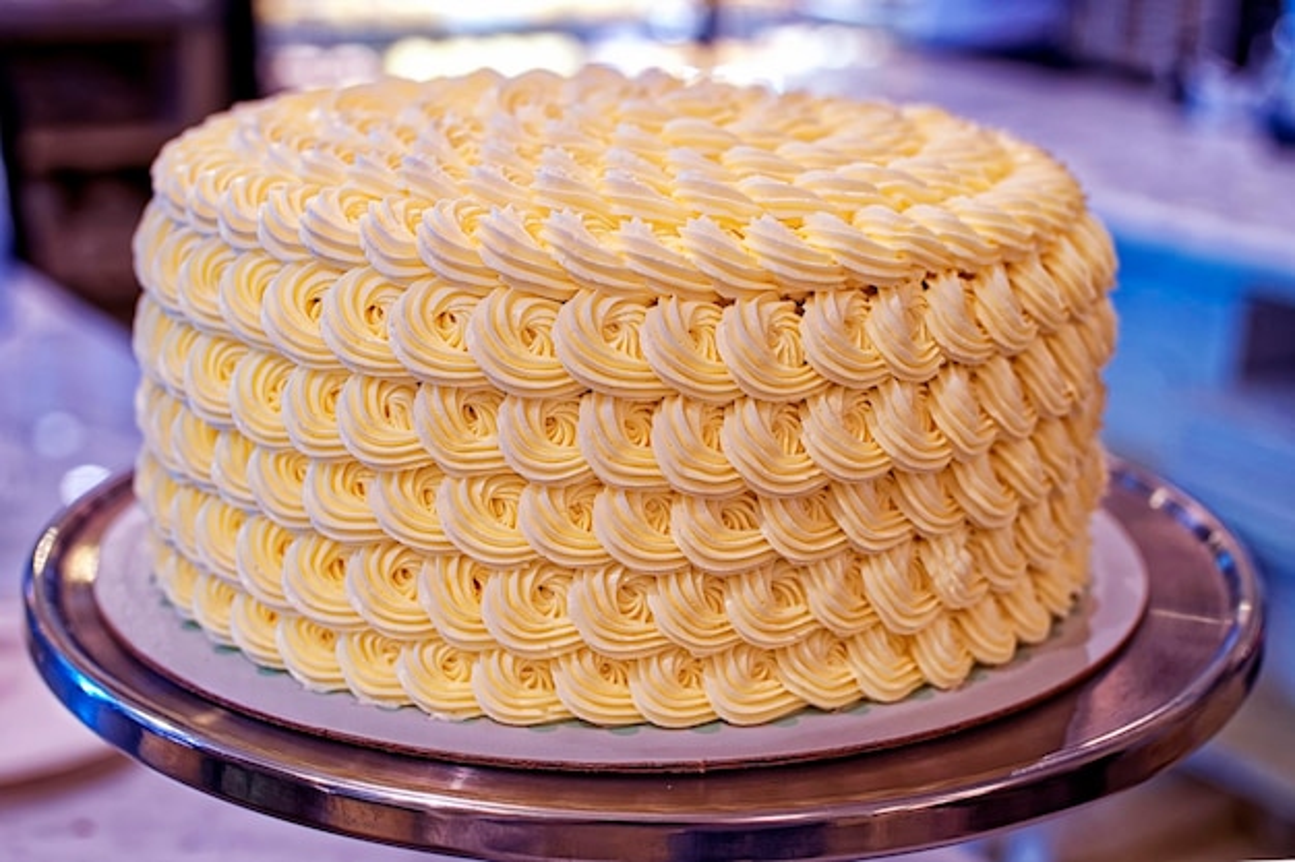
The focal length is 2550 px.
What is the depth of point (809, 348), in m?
0.608
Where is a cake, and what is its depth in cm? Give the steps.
Location: (615, 391)
Edge pixels: (143, 383), (1095, 408)
Span in pixels = sqrt((1095 - 143)^2 + (408 - 383)^2) = 952 px
Real span: about 23.5 cm
Distance = focal length * real span / span in pixels = 2550 * 23.5 / 952 = 62.9 cm
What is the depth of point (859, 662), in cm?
64.1
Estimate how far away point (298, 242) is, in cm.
62.7
